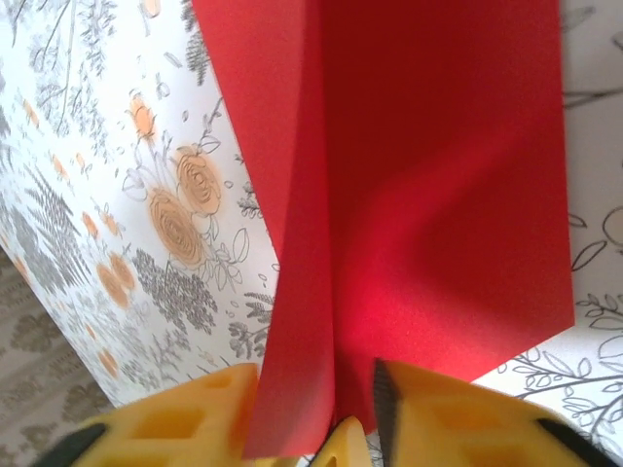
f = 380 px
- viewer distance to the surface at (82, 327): 445 millimetres
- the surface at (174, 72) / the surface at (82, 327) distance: 419 millimetres
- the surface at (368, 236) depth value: 106 millimetres
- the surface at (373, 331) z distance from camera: 115 millimetres
